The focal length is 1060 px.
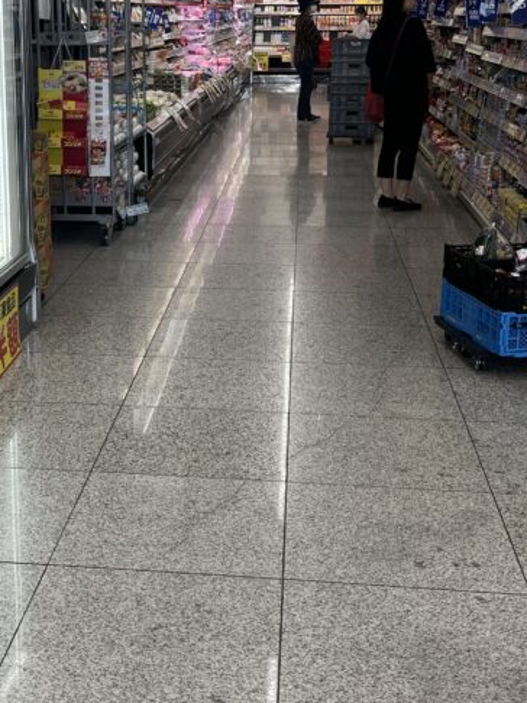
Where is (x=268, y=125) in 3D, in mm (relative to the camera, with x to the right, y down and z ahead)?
(71, -3411, 15824)

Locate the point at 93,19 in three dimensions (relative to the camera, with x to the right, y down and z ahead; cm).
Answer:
(-126, -246, 764)

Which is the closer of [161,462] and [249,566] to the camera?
[249,566]

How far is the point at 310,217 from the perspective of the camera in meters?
8.91

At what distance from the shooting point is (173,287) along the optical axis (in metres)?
6.65

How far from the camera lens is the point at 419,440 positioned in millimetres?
4419

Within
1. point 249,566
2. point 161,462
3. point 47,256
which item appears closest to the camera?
point 249,566

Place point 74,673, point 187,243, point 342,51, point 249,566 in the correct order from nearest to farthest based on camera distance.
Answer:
1. point 74,673
2. point 249,566
3. point 187,243
4. point 342,51

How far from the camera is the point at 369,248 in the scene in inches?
309

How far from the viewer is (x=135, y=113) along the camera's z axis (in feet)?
29.2

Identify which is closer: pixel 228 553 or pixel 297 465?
pixel 228 553

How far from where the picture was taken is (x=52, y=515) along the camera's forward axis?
3641mm

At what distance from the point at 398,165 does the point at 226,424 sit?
17.6 feet

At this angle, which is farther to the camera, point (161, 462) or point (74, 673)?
point (161, 462)

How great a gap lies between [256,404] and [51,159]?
3773 mm

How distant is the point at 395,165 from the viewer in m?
9.51

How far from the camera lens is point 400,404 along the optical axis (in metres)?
4.81

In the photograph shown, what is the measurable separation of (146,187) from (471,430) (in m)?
5.60

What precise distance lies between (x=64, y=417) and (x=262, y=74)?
71.9 feet

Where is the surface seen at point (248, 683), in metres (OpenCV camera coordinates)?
(-0.04, 0.86, 2.81)

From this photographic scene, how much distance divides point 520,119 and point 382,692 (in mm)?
5415

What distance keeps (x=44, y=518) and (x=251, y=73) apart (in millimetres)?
20530

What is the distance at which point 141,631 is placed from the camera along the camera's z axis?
3011mm
